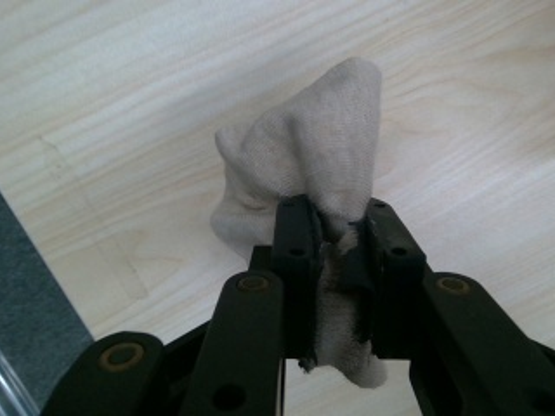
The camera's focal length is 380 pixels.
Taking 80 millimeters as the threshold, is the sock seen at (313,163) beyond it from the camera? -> Yep
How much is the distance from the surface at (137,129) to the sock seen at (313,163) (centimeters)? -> 10.8 centimeters
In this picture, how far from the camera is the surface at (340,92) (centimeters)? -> 10.4 centimeters
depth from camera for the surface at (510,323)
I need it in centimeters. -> 6.1 centimeters
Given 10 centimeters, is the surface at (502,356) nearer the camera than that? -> Yep
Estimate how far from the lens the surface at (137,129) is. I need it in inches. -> 7.1 inches
